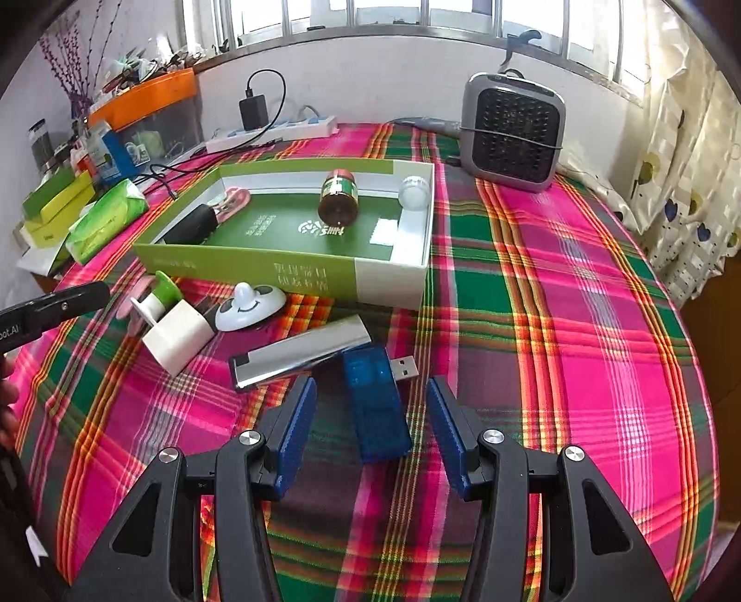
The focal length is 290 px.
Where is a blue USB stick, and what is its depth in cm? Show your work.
Location: (378, 408)
Opposite edges: (351, 410), (400, 397)
Span in pixels = sqrt((400 - 351)^2 + (410 - 397)^2) = 51 px
True span: about 2.2 cm
Distance from the camera = focal length * true span / span in pixels = 290 * 2.2 / 51 = 12.5 cm
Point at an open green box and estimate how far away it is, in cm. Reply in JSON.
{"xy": [260, 266], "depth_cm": 16.6}
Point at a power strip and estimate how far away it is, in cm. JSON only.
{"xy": [277, 129], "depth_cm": 40.4}
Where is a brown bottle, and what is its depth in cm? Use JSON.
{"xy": [337, 197], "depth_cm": 20.3}
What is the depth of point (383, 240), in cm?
21.1
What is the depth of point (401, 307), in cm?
17.0
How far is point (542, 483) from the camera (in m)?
0.06
